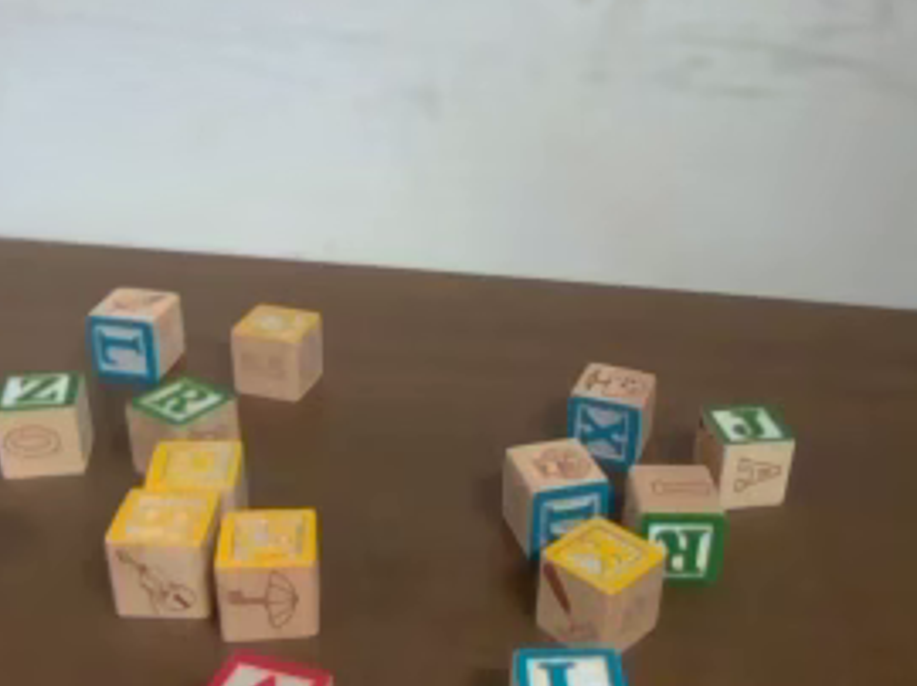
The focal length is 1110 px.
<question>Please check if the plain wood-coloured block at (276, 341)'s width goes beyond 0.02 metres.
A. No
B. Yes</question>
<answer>B. Yes</answer>
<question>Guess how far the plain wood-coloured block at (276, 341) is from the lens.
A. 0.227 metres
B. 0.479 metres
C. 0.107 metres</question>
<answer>B. 0.479 metres</answer>
